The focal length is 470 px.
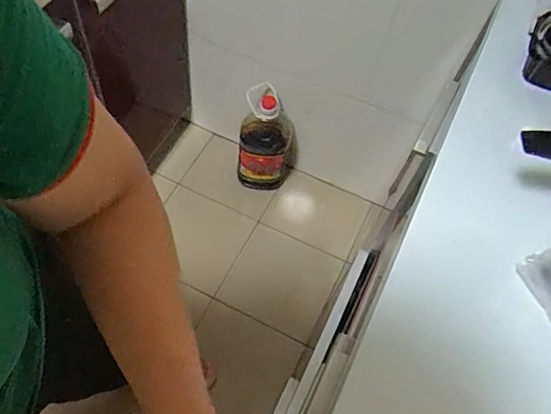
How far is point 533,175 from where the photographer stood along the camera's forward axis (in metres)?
0.679

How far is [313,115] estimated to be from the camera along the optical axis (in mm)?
1490

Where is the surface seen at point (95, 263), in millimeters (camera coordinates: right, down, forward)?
(-131, 41, 328)

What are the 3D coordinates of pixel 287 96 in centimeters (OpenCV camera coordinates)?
(2.9, -32.8, 147.5)

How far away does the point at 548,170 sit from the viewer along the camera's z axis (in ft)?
2.166

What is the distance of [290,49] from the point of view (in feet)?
4.466

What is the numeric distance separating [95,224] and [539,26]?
0.705 meters

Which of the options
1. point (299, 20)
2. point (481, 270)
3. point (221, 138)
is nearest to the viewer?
point (481, 270)

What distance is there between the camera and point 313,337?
4.394ft

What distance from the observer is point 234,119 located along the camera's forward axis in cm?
163.6

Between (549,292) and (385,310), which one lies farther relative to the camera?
(385,310)

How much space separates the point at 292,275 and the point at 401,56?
2.201ft

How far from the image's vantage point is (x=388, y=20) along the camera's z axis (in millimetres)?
1177

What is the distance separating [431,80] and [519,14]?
0.337m

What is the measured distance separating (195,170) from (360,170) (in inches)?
21.98

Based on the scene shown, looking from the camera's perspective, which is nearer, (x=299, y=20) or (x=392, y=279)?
(x=392, y=279)

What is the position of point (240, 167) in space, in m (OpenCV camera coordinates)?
(-0.119, -0.125, 1.539)

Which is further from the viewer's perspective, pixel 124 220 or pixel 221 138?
pixel 221 138

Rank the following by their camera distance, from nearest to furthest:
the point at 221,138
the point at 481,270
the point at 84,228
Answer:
the point at 84,228 < the point at 481,270 < the point at 221,138

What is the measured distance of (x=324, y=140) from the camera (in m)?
1.549

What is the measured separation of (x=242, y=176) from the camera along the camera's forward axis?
1582 mm

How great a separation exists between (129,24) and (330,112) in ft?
2.514

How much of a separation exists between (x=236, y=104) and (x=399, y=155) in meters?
0.540
